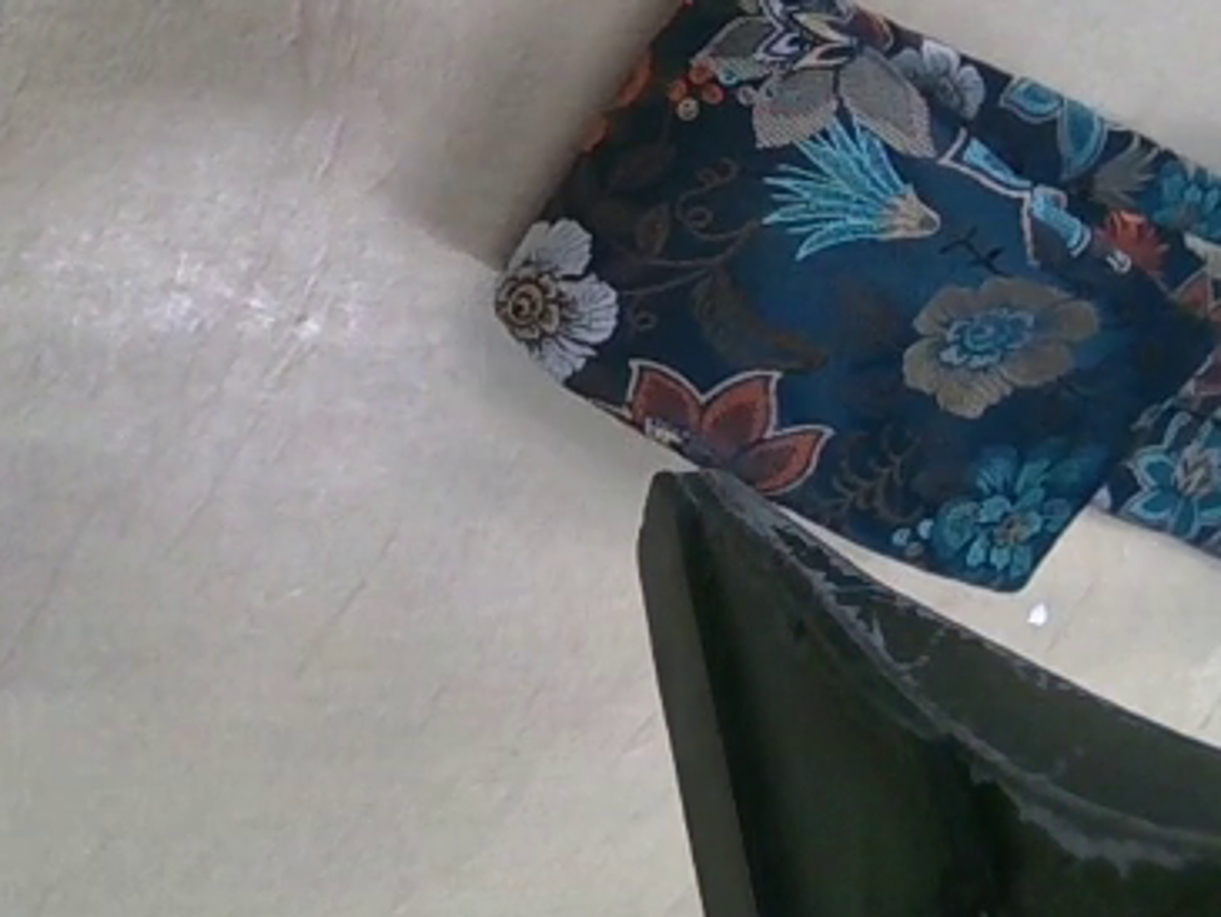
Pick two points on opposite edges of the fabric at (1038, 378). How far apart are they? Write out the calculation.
Physical span ≈ 6.6 cm
Edge pixels: (941, 574), (1155, 146)
Span in pixels = √((1155 − 941)² + (574 − 146)²) = 479 px
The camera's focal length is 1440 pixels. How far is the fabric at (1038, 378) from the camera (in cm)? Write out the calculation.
Depth = focal length × physical span ÷ span in pixels = 1440 × 6.6 ÷ 479 = 19.8 cm
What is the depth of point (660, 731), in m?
0.272
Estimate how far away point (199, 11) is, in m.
0.191
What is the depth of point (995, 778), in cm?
7.4
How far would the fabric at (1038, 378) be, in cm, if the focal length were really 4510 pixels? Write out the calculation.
Depth = focal length × physical span ÷ span in pixels = 4510 × 6.6 ÷ 479 = 62.1 cm
